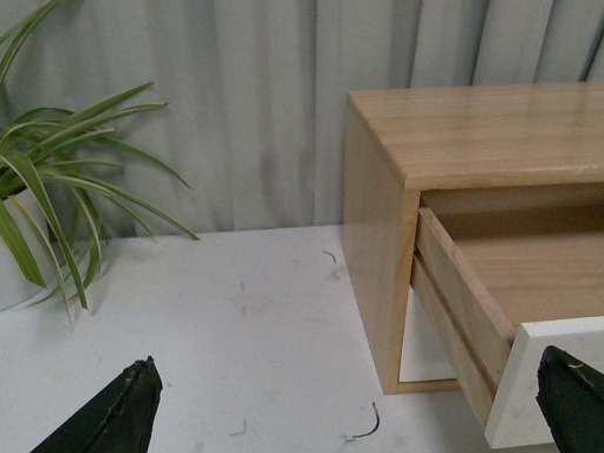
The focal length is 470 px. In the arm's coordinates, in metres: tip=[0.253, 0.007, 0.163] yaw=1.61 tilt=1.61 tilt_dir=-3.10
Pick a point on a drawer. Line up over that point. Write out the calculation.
Drawer: pixel (524, 269)
Going straight down, the gripper lands: below the picture
Gap right in the picture ≈ 0.178 m
Gap up in the picture ≈ 0.243 m
Picture right, in the arm's axes = (cos(yaw), sin(yaw)) = (cos(1.61), sin(1.61)) = (-0.039, 0.999)
Picture up, in the arm's axes = (-sin(yaw), cos(yaw)) = (-0.999, -0.039)
Move = gap right * picture right + gap up * picture up = 0.178 * (-0.039, 0.999) + 0.243 * (-0.999, -0.039) = (-0.250, 0.168) m
New position = tip + move = (0.253, 0.007) + (-0.250, 0.168) = (0.003, 0.175) m
Length of the move = sqrt((-0.250)^2 + 0.168^2) = 0.301 m
Lined up before moving (within 0.02 m)? 0.301 >= 0.02, so no
